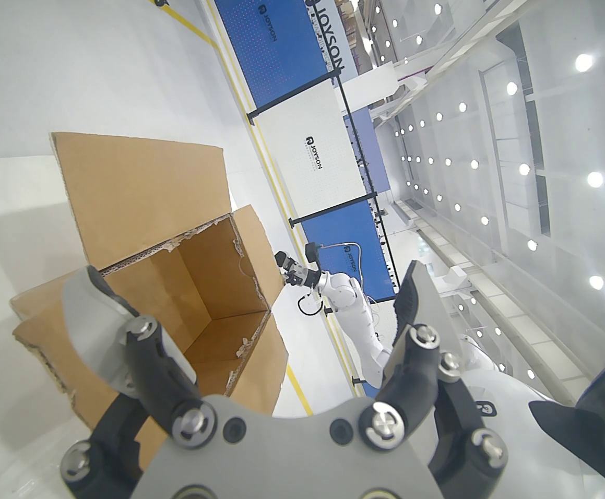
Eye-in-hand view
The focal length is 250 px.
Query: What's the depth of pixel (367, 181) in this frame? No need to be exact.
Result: Maybe 3.0 m.
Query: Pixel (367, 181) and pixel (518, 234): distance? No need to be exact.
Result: It's about 4.7 m.
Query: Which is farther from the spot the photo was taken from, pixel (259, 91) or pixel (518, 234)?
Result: Pixel (518, 234), by depth.
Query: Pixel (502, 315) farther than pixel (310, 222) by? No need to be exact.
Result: I'd say 2.2 m.
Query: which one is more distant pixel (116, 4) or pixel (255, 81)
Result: Pixel (255, 81) is the more distant one.
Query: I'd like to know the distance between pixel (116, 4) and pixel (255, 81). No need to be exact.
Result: It comes to 1.7 m.
